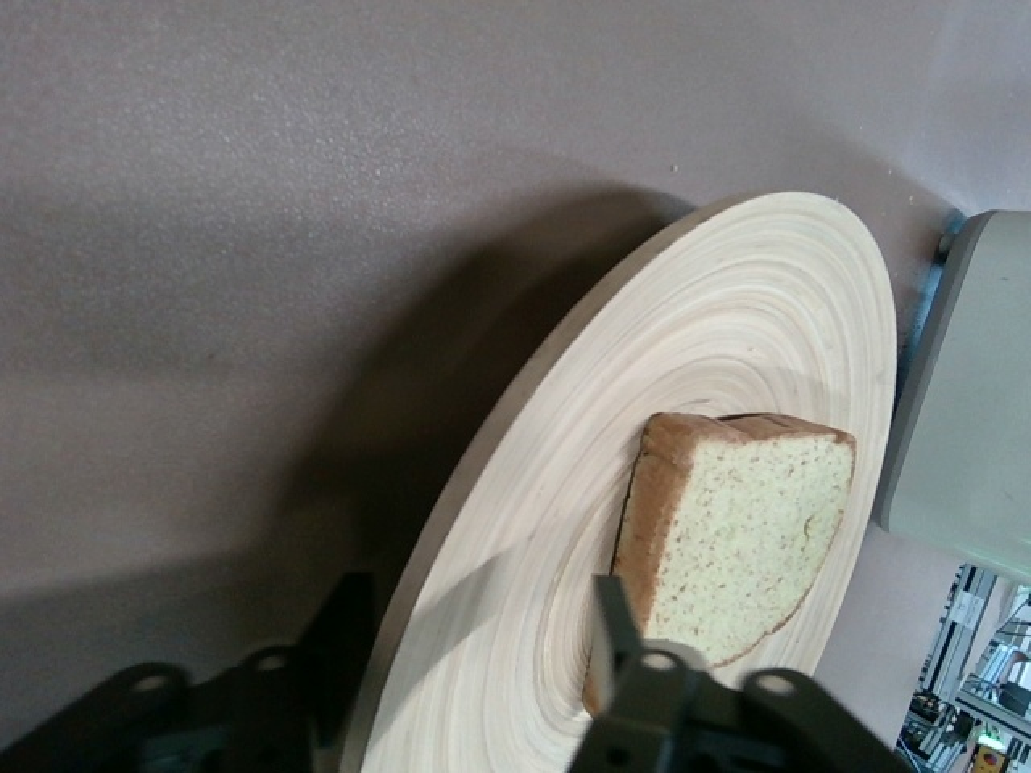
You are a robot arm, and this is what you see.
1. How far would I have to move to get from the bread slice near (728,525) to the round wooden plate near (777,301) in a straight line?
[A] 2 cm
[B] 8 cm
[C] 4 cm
[B] 8 cm
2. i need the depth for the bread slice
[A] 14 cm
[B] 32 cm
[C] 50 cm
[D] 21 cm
[D] 21 cm
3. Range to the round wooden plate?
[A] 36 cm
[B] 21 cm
[B] 21 cm
